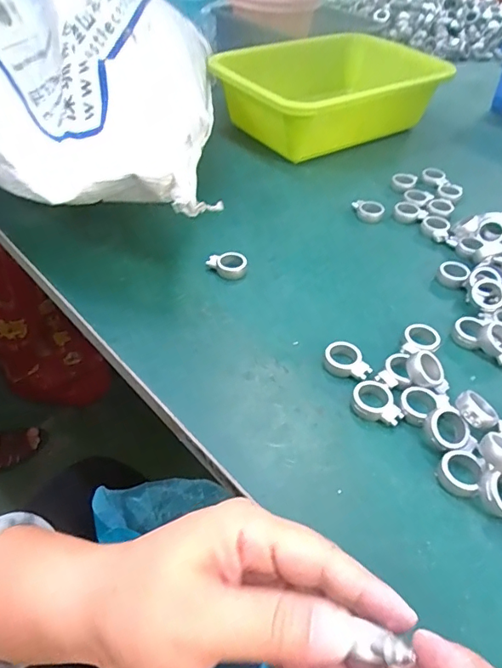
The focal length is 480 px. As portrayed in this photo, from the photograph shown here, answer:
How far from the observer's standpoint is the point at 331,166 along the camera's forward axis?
568 mm

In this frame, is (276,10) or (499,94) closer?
(499,94)

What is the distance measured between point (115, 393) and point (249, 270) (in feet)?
2.734

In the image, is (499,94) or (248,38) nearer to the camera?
(499,94)

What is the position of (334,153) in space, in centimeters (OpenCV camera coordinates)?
(10.2, -21.9, 58.2)

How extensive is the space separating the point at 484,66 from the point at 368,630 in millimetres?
946

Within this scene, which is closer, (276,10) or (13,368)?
(276,10)

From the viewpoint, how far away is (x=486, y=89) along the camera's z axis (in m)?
0.752

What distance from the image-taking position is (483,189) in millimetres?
529

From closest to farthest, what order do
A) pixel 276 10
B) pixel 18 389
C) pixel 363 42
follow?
1. pixel 363 42
2. pixel 276 10
3. pixel 18 389

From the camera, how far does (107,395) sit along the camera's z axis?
3.780 ft

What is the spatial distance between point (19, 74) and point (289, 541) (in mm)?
422

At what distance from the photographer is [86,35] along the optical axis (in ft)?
1.443

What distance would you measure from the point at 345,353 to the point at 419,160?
34.6 centimetres

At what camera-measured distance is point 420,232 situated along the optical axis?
1.525 ft

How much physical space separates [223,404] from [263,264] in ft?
0.511

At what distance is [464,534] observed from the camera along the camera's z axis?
258 millimetres

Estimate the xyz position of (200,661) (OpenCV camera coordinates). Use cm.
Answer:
(-1.8, 11.4, 16.6)

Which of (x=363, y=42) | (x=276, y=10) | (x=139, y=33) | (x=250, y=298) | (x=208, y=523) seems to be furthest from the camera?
(x=276, y=10)

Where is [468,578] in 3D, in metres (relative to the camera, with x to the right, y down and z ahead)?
(0.110, 0.124, 0.242)

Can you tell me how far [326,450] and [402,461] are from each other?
45mm

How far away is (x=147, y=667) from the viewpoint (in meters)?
0.172

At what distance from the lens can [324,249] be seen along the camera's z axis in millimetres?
445
